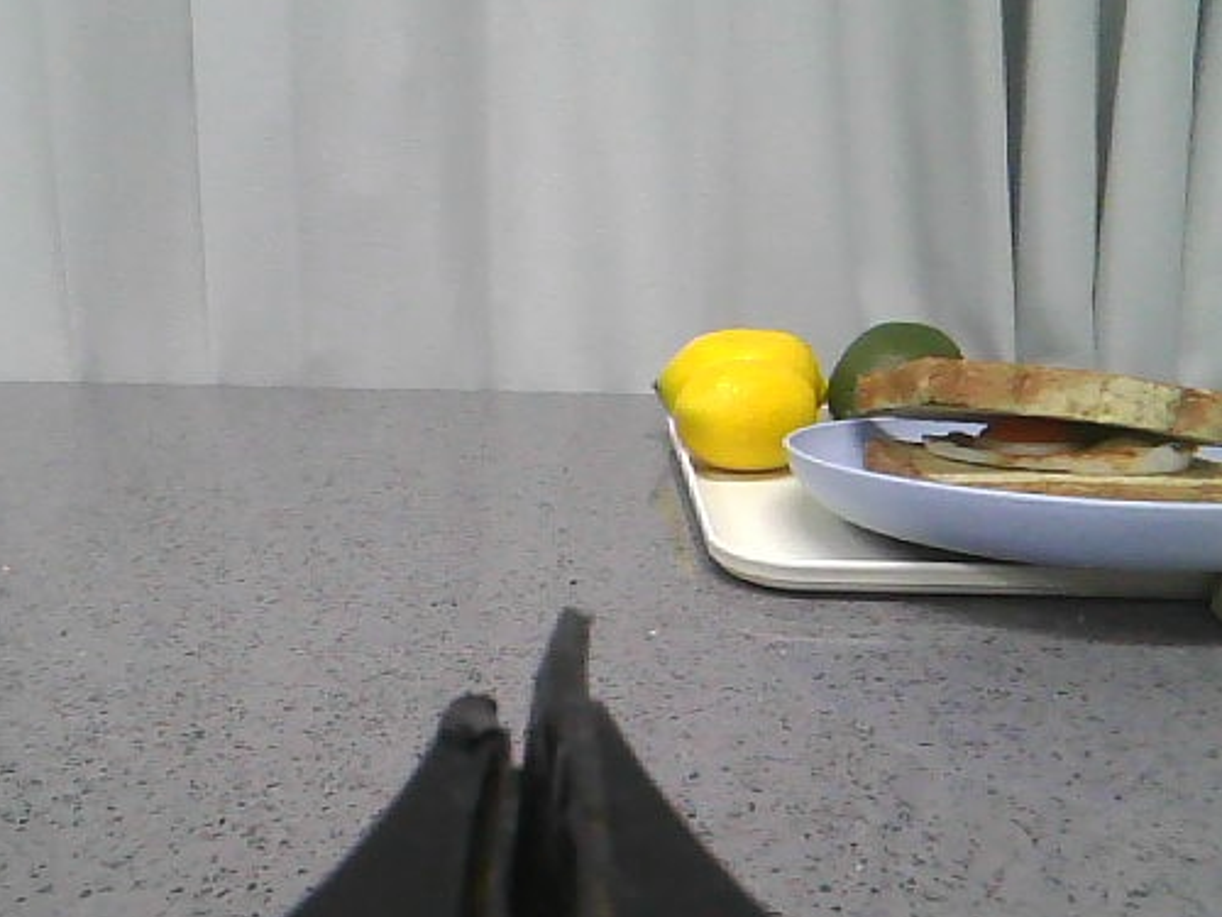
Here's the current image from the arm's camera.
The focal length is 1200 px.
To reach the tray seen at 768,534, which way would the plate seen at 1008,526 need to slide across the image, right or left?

left

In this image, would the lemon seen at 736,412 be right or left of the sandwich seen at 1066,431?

left

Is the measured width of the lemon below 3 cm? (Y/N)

N

